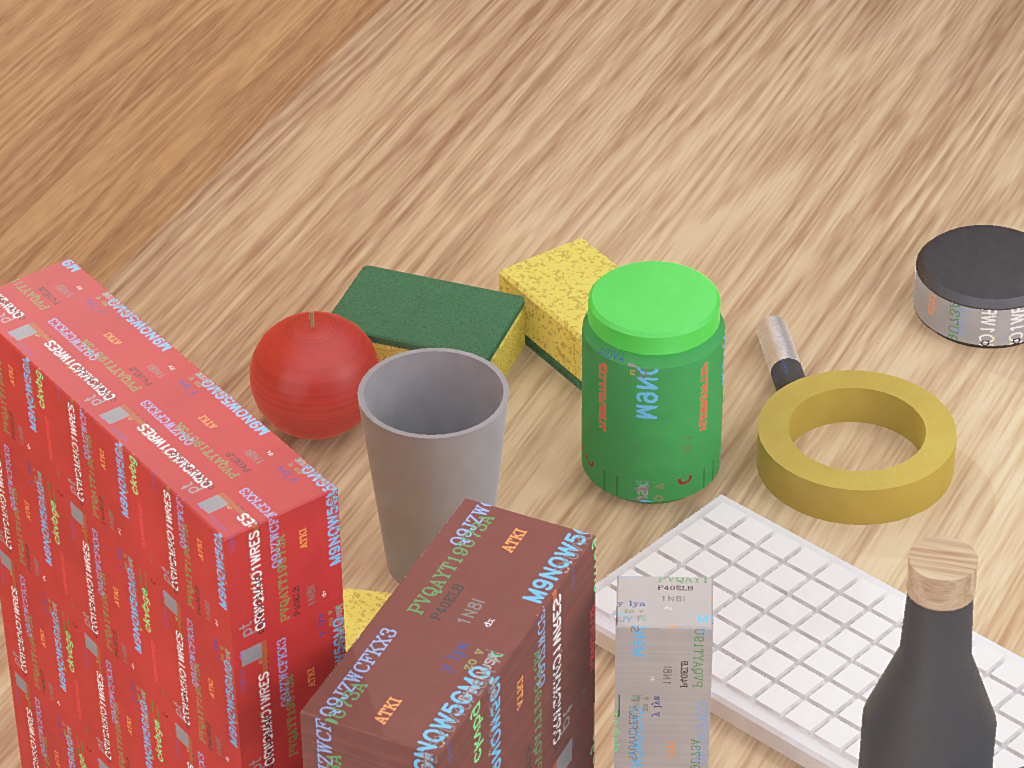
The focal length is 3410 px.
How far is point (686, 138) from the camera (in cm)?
217.0
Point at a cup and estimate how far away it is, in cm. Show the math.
Position in the image: (430, 443)
Opposite edges: (371, 472), (502, 449)
Size in pixels = sqrt((502 - 371)^2 + (472 - 449)^2) = 133 px
Actual size ≈ 6.9 cm
Distance = focal length * actual size / size in pixels = 3410 * 6.9 / 133 = 176.9 cm
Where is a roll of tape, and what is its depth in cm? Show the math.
Position in the image: (849, 487)
Opposite edges: (757, 439), (954, 455)
Size in pixels = sqrt((954 - 757)^2 + (455 - 439)^2) = 198 px
Actual size ≈ 10.7 cm
Distance = focal length * actual size / size in pixels = 3410 * 10.7 / 198 = 184.3 cm
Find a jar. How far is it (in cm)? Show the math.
Position in the image: (652, 382)
Opposite edges: (653, 261), (653, 503)
Size in pixels = 503 - 261 = 242 px
Actual size ≈ 13.2 cm
Distance = focal length * actual size / size in pixels = 3410 * 13.2 / 242 = 186.0 cm
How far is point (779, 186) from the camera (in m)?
2.125
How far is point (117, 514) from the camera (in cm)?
147.4
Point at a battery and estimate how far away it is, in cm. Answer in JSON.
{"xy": [779, 351], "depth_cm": 195.4}
